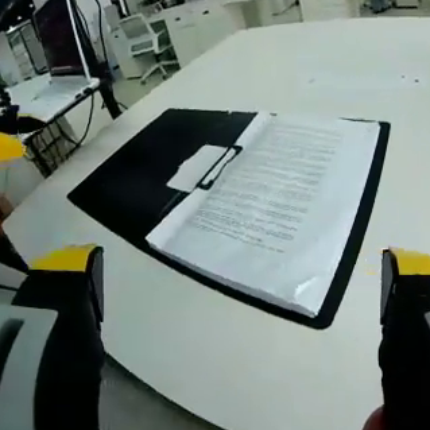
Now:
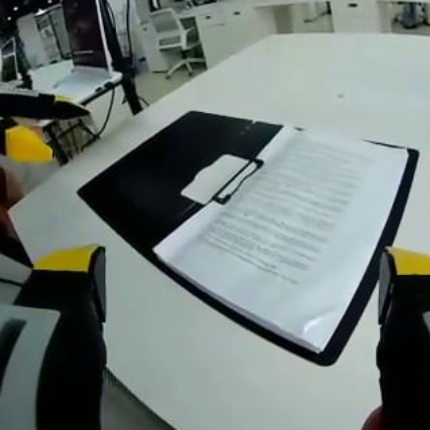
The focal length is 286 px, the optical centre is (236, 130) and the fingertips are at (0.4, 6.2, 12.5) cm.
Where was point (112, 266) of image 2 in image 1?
[109, 264]
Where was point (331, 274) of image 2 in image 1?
[316, 241]
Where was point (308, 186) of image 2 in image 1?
[286, 164]
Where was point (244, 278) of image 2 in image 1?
[233, 253]
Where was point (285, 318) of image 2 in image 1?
[275, 285]
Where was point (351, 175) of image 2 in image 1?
[326, 150]
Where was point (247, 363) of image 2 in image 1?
[241, 333]
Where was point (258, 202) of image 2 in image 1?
[240, 184]
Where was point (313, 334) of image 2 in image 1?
[305, 298]
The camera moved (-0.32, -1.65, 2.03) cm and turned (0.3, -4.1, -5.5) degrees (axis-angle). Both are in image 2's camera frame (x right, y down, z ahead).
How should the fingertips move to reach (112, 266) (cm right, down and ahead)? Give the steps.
Same point in image 1: (109, 264)
Lens distortion: too large to triangulate
Depth ≈ 30.4 cm
Right of the camera ≈ -15.6 cm
Down from the camera ≈ 17.0 cm
Offset = (right, down, depth) - fingertips = (-15.6, 17.0, 30.4) - (0.4, 6.2, 12.5) = (-16.0, 10.8, 17.9) cm
Would closing now pinch that exact spot? no
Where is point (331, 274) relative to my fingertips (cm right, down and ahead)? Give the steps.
Same point in image 1: (316, 241)
Lens distortion: too large to triangulate
Depth ≈ 23.3 cm
Right of the camera ≈ 8.9 cm
Down from the camera ≈ 13.5 cm
Offset = (right, down, depth) - fingertips = (8.9, 13.5, 23.3) - (0.4, 6.2, 12.5) = (8.5, 7.3, 10.8) cm
Would closing now pinch that exact spot? no
